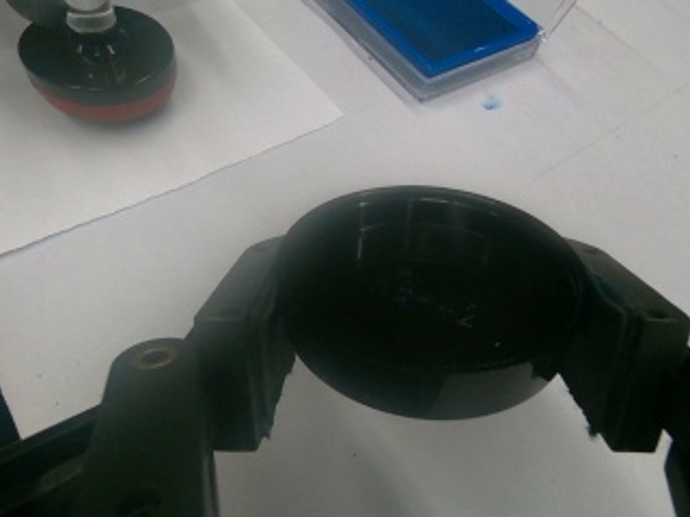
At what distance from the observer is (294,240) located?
10.0cm

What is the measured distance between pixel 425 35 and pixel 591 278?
186 mm

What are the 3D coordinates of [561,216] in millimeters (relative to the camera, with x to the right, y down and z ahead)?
(95, -18, 198)

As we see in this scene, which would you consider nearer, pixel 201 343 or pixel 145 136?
pixel 201 343

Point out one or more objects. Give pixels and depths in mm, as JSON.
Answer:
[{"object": "round black cap", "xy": [430, 296], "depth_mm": 108}, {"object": "stamp", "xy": [98, 65], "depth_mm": 172}, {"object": "paper sheet", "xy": [87, 162], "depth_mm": 185}]

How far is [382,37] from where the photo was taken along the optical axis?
228 mm

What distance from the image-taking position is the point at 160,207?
17.8 centimetres

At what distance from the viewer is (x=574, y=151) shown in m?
0.22

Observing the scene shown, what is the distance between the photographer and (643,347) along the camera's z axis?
0.228ft

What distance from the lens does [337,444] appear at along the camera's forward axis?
14.1 cm

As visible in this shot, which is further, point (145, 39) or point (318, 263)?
point (145, 39)

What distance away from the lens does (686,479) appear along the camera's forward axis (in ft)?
0.20

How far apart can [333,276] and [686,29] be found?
1.116 ft

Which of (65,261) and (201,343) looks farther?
(65,261)

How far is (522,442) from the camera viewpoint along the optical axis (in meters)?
0.15

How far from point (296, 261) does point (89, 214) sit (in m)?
0.11

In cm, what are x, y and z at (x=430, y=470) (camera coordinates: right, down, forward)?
(2.6, 6.4, 14.0)

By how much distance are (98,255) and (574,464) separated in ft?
0.56
